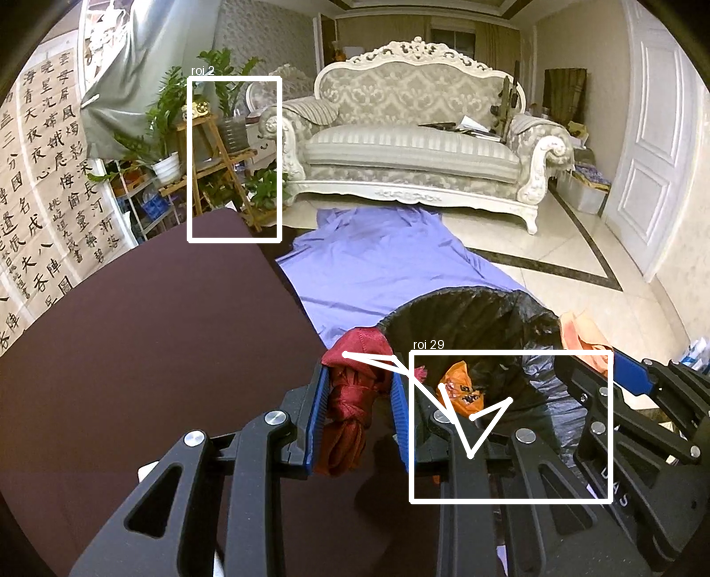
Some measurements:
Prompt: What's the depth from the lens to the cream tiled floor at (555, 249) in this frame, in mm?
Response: 1293

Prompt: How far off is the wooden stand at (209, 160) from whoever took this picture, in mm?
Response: 1136

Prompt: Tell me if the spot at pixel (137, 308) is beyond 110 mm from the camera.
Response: Yes.

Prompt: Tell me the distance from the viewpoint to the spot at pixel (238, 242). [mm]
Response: 282

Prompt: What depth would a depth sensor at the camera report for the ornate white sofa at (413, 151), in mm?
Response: 1279

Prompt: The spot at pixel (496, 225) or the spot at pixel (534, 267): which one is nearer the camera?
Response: spot at pixel (534, 267)

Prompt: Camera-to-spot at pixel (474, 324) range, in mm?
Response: 322

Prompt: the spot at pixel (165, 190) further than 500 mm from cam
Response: Yes.

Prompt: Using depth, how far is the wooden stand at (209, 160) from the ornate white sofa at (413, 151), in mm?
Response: 1089

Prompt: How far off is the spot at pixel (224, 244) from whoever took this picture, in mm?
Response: 280

